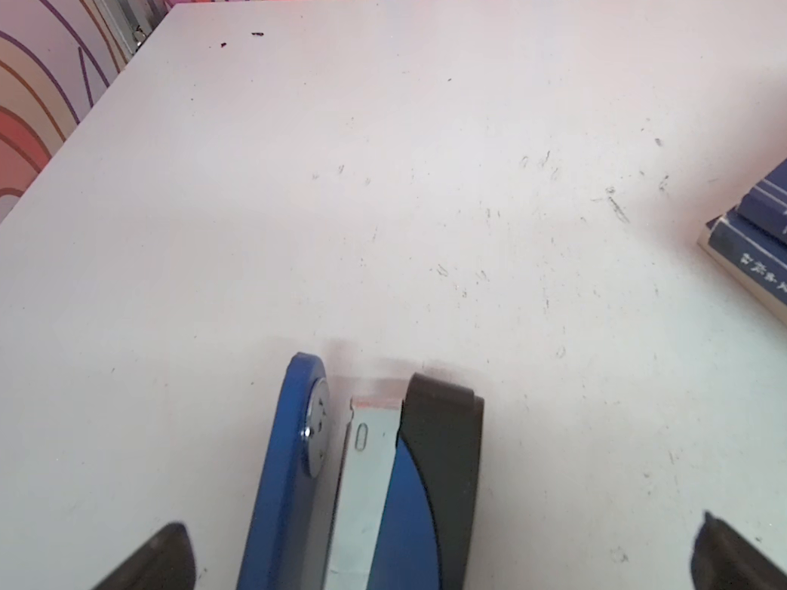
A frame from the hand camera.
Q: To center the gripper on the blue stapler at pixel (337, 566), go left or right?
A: left
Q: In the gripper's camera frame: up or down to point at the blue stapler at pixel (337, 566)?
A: down
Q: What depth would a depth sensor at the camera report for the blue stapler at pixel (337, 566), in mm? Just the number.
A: 133
